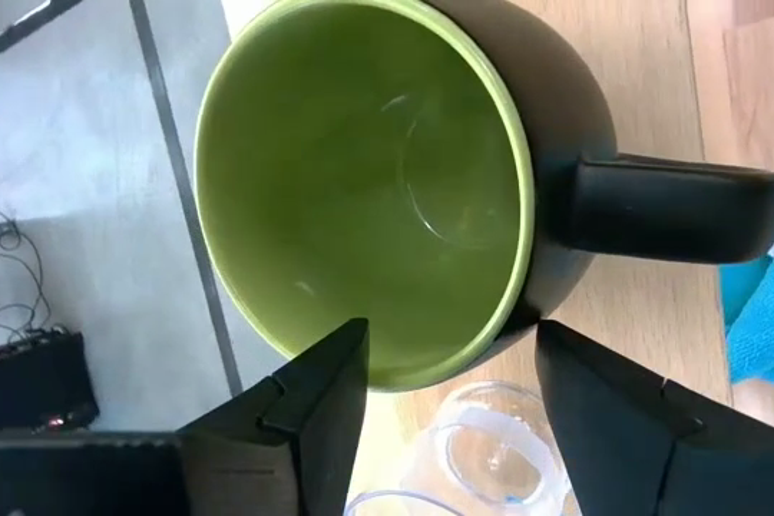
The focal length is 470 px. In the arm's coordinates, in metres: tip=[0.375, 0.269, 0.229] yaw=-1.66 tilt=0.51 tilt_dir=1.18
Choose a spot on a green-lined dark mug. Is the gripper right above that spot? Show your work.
Green-lined dark mug: pixel (384, 177)
Going straight down, the gripper lands at: (461, 342)
Error right in the picture ≈ -0.043 m
Error up in the picture ≈ 0.037 m
Picture right, in the arm's axes = (cos(yaw), sin(yaw)) = (cos(-1.66), sin(-1.66)) = (-0.089, -0.996)
Picture up, in the arm's axes = (-sin(yaw), cos(yaw)) = (0.996, -0.089)
Move = error right × picture right + error up × picture up = -0.043 × (-0.089, -0.996) + 0.037 × (0.996, -0.089) = (0.041, 0.040) m
Target = tip + move = (0.375, 0.269) + (0.041, 0.040) = (0.416, 0.309) m
Length of the move = √(0.041² + 0.040²) = 0.057 m
Lined up (within 0.02 m)? 0.057 ≥ 0.02, so no
